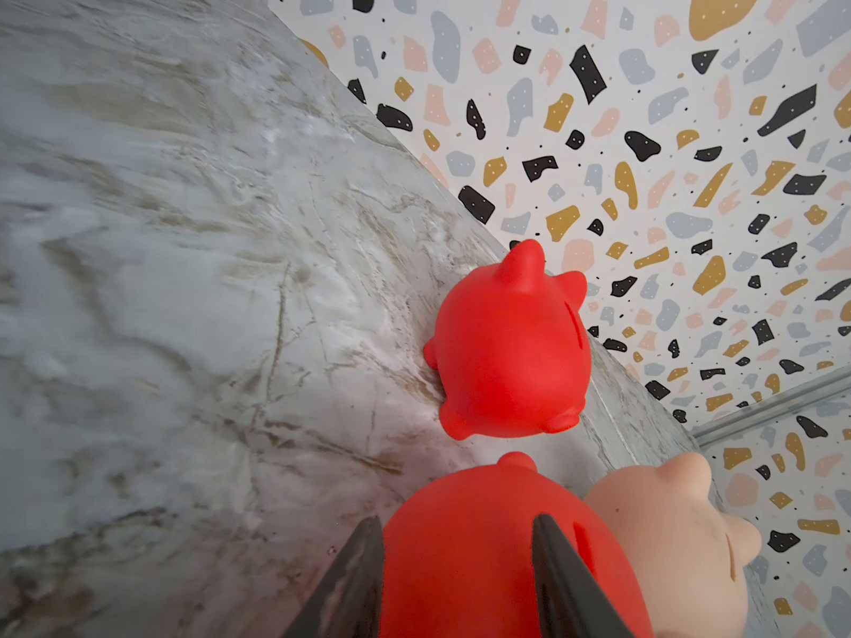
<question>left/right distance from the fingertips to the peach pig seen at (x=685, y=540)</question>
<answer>134 millimetres to the right.</answer>
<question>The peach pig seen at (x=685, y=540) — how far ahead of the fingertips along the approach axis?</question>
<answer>75 millimetres.</answer>
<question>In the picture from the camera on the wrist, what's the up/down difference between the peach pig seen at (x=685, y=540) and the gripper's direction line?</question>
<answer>111 millimetres down.</answer>
